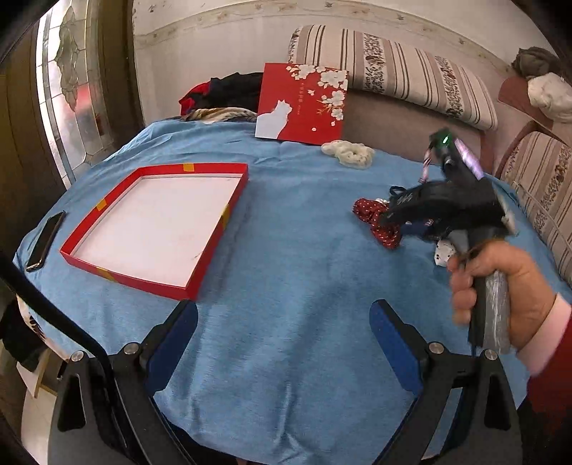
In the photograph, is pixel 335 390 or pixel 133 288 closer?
pixel 335 390

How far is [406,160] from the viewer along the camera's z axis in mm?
549

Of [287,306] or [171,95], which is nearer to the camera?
[287,306]

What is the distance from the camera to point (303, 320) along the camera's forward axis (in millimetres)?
206

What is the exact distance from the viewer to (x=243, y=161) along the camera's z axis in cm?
45.4

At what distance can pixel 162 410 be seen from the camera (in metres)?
0.13

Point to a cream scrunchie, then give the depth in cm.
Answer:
(349,152), 46.2 cm

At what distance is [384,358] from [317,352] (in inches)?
2.63

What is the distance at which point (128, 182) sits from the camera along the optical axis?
1.200ft

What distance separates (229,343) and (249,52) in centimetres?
107.2

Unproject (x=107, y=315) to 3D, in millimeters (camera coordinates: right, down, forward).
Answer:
(-211, 90, 186)

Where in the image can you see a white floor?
(158, 223)

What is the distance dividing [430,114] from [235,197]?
667mm

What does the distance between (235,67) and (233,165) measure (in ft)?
2.54

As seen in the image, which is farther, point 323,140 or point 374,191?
point 323,140

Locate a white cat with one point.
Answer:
(274, 124)

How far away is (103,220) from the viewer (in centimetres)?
29.9

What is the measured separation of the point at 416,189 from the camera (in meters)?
0.18

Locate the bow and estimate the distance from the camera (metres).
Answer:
[368,211], 0.302 metres

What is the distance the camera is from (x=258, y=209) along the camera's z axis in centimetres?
33.5

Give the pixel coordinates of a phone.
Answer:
[47, 240]

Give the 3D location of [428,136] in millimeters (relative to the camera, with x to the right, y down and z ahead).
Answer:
(465, -333, 541)
